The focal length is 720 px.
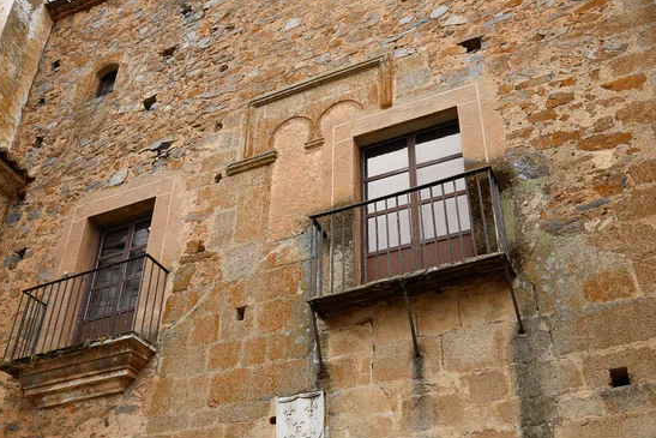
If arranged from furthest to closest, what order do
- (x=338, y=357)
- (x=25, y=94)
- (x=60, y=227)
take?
(x=25, y=94) > (x=60, y=227) > (x=338, y=357)

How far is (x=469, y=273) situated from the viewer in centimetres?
510

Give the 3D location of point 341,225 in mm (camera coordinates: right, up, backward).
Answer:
(111, -51, -6114)

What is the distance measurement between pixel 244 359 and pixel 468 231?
2072mm

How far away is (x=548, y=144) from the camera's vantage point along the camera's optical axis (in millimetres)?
5707

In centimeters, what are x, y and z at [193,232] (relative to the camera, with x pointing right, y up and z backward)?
(-130, -13, -702)

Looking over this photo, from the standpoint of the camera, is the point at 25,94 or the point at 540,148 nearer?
the point at 540,148

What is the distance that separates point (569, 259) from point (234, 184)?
3.38 meters

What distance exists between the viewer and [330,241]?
19.9ft

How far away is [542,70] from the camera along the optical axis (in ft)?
20.3

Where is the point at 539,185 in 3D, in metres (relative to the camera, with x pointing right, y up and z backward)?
(1.61, 0.26, -5.53)

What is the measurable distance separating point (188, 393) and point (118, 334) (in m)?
1.11

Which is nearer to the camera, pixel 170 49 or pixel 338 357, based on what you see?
pixel 338 357

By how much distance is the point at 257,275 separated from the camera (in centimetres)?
632

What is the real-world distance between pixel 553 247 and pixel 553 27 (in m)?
2.30

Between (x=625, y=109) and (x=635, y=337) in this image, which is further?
(x=625, y=109)

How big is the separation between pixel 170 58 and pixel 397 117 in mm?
3804

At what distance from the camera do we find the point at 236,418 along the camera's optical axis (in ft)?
18.3

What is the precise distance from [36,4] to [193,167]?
521 cm

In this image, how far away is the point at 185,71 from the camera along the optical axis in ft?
28.7

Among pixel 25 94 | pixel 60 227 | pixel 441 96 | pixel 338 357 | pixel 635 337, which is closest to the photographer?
pixel 635 337

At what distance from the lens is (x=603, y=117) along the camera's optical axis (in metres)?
5.63

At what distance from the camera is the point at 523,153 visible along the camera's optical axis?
5.77m
